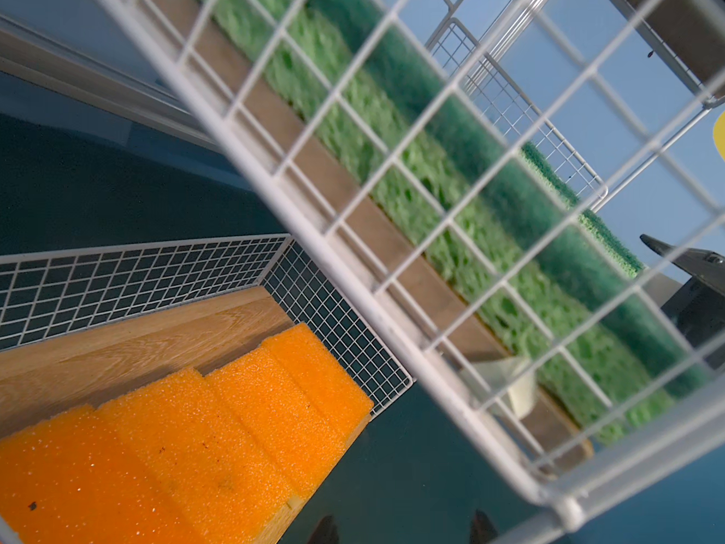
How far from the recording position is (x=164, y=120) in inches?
15.56

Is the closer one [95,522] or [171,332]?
[95,522]

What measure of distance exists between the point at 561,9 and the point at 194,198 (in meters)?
0.661

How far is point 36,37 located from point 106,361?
0.236 meters

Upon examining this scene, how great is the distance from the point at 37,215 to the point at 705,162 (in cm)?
77.4

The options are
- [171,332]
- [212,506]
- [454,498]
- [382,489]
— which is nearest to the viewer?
[212,506]

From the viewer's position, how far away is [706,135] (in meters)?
0.492

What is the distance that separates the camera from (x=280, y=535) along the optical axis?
10.06 inches

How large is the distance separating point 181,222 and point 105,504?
266mm

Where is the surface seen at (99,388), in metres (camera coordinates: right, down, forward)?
(-0.163, 0.070, 0.249)

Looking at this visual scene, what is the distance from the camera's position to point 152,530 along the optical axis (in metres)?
0.196

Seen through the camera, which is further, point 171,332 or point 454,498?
point 454,498

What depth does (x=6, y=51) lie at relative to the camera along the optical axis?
0.300m

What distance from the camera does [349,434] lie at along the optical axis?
0.334 metres

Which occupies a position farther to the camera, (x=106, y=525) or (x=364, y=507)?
(x=364, y=507)

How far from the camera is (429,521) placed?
0.353 metres

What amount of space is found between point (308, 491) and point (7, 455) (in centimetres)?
16.5

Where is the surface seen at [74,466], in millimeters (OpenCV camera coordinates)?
(-145, 93, 199)

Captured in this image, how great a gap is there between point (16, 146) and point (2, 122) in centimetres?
2.5

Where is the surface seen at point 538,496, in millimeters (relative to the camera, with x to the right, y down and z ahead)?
(31, 37, 59)

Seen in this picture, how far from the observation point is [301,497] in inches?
10.38

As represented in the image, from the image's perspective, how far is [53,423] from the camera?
0.689 feet

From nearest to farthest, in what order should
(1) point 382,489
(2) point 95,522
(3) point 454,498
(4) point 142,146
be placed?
(2) point 95,522
(1) point 382,489
(3) point 454,498
(4) point 142,146
